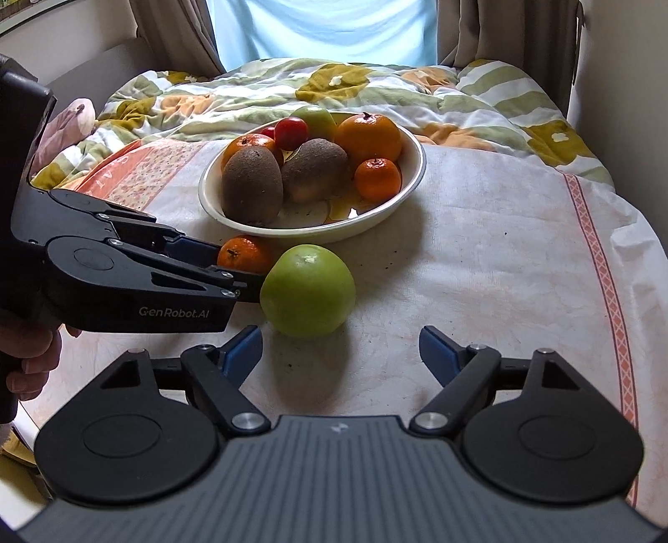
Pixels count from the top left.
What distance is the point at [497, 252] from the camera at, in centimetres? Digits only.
21.7
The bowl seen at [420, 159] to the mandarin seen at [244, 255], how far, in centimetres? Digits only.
16.0
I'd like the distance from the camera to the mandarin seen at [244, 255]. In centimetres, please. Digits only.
19.7
